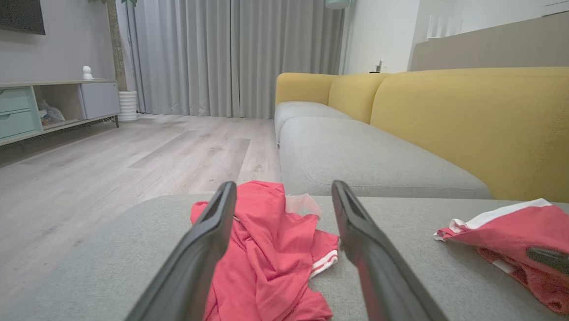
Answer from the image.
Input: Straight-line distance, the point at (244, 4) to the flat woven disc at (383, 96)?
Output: This photo doesn't show any flat woven disc.
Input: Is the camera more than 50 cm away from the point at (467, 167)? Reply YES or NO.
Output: YES
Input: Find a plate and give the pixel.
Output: There isn't a plate in this view.
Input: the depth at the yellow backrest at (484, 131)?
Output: About 76 cm.
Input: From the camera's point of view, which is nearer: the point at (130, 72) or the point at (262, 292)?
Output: Going with the point at (262, 292).
